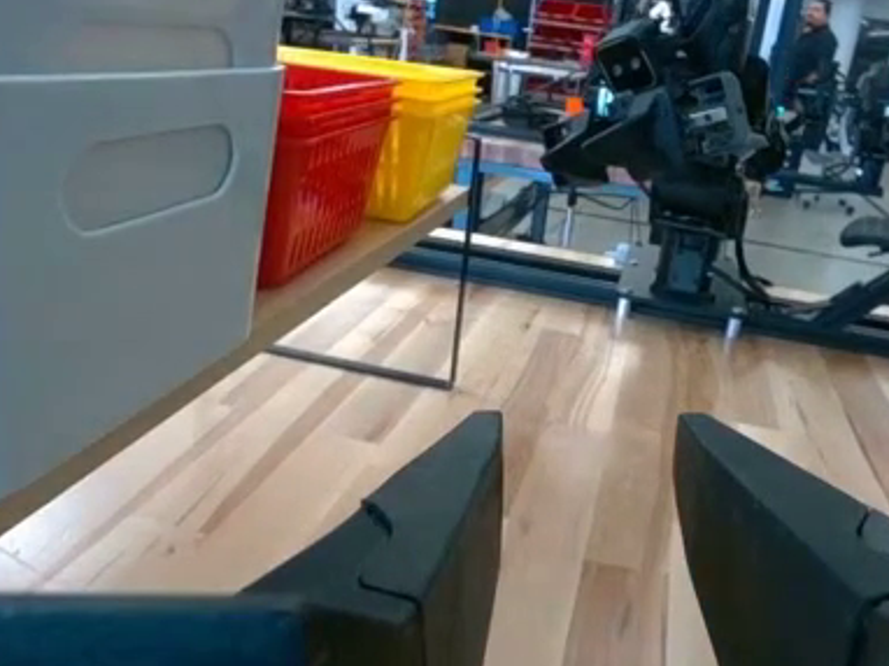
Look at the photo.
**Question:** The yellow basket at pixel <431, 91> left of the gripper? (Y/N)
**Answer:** Y.

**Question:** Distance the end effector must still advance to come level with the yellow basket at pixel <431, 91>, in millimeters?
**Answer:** 294mm.

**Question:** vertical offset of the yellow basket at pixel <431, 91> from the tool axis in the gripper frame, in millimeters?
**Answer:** 34mm up.

